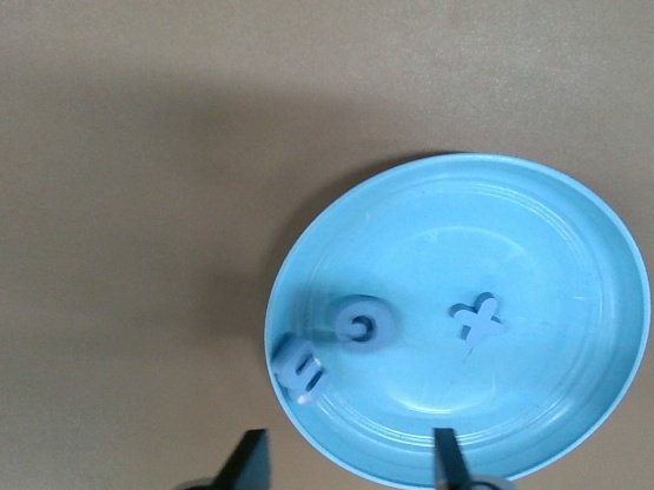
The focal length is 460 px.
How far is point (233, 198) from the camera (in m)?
0.22
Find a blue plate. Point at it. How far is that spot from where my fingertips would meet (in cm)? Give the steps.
Where the fingertips would meet: pixel (349, 450), depth ≈ 16.4 cm
Blue plate: pixel (503, 277), depth ≈ 24.1 cm
Forward = object depth - fingertip depth = 24.1 - 16.4 = 7.7 cm
Right of the fingertips ≈ 7.6 cm
Down from the fingertips ≈ -6.4 cm
Distance = √(forward² + right² + down²) = √(7.7² + 7.6² + (-6.4)²) = 12.6 cm
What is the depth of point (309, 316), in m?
0.24
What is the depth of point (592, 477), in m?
0.30
